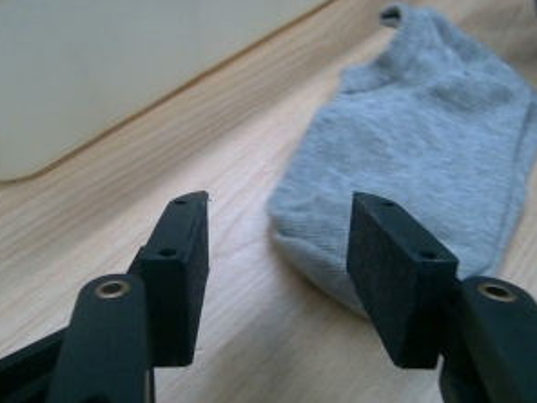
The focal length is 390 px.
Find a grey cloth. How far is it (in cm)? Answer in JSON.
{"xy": [427, 133], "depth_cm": 15.9}
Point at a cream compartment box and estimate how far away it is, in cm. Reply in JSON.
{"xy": [19, 66], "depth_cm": 13.1}
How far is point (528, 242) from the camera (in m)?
0.140
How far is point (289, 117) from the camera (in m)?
0.186
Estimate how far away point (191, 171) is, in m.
0.167
